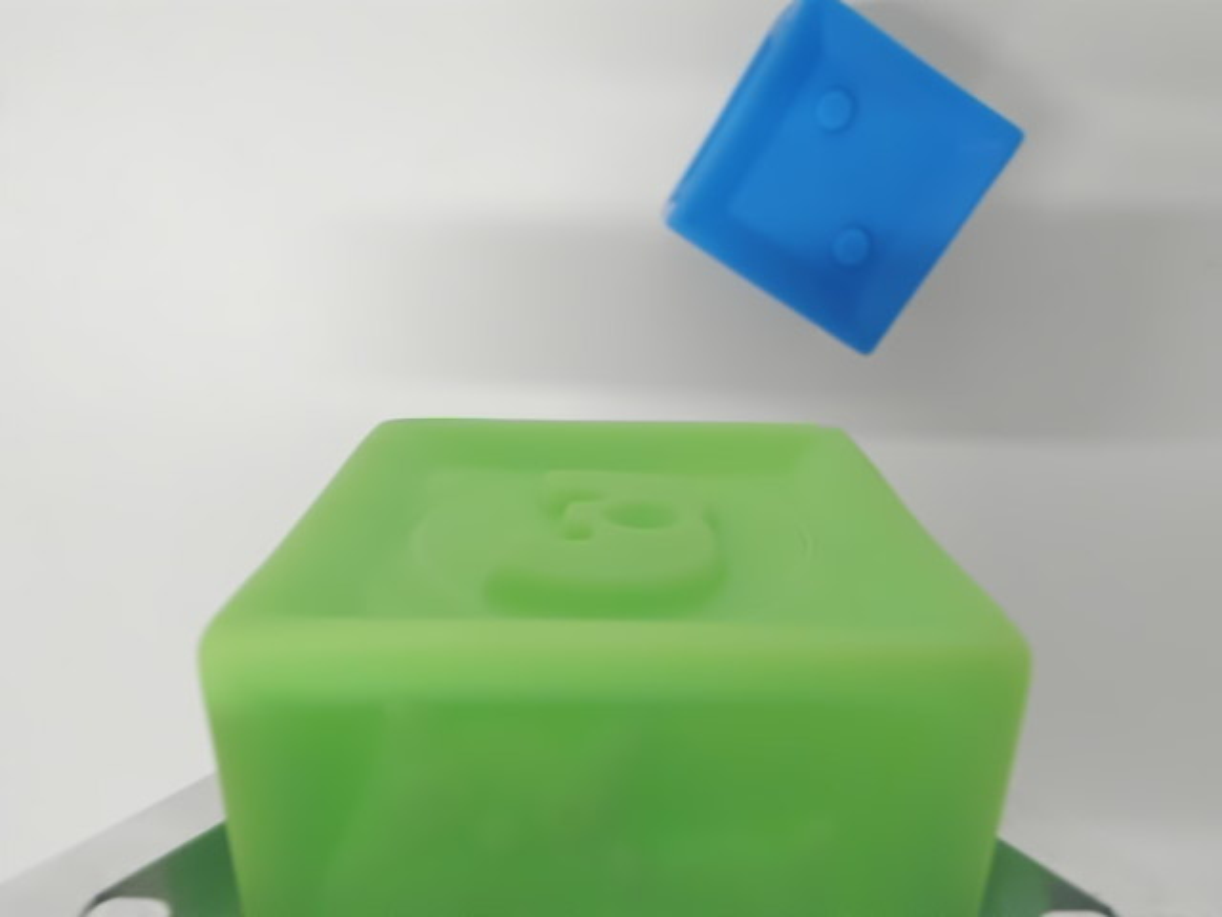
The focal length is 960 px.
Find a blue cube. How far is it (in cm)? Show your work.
Position in the image: (846, 161)
Opposite edges: (731, 98), (947, 242)
Size in pixels = sqrt((947 - 731)**2 + (242 - 98)**2) = 260 px
Physical size ~ 5.5 cm
Depth = focal length * physical size / size in pixels = 960 * 5.5 / 260 = 20.3 cm
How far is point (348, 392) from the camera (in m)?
0.268
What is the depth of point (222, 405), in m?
0.270
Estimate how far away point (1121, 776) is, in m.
0.302
